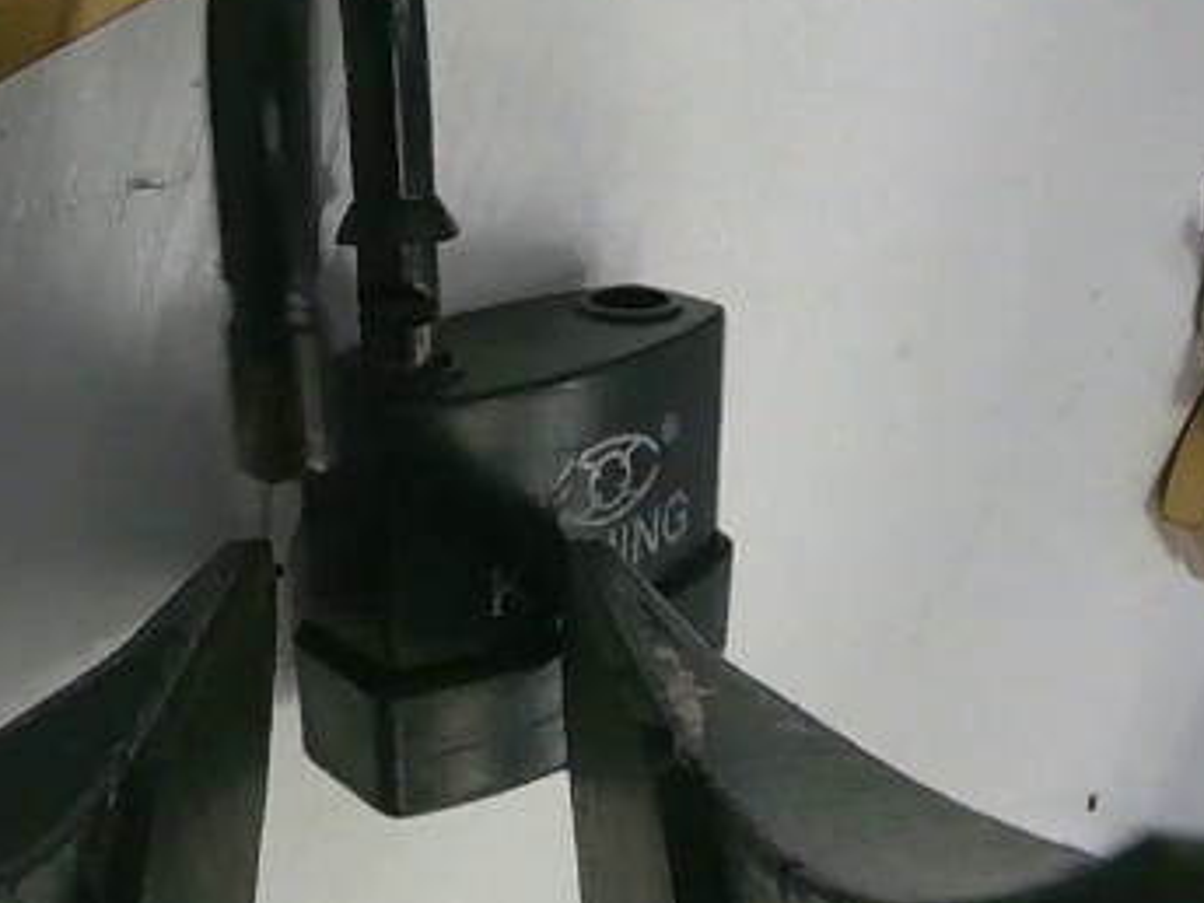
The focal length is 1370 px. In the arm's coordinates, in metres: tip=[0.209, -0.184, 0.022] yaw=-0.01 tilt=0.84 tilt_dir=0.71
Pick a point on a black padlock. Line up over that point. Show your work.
Black padlock: at (463, 446)
Going straight down, the gripper lands at: (412, 569)
Offset right in the image ≈ 0.001 m
Offset up in the image ≈ 0.016 m
Image right, in the arm's axes = (cos(yaw), sin(yaw)) = (cos(-0.01), sin(-0.01)) = (1.000, -0.010)
Image up, in the arm's axes = (-sin(yaw), cos(yaw)) = (0.010, 1.000)
Move = offset right × image right + offset up × image up = 0.001 × (1.000, -0.010) + 0.016 × (0.010, 1.000) = (0.001, 0.016) m
Goal = tip + move = (0.209, -0.184) + (0.001, 0.016) = (0.210, -0.168) m
Distance to move = √(0.001² + 0.016²) = 0.016 m
Lined up before moving (within 0.02 m)? 0.016 < 0.02, so yes
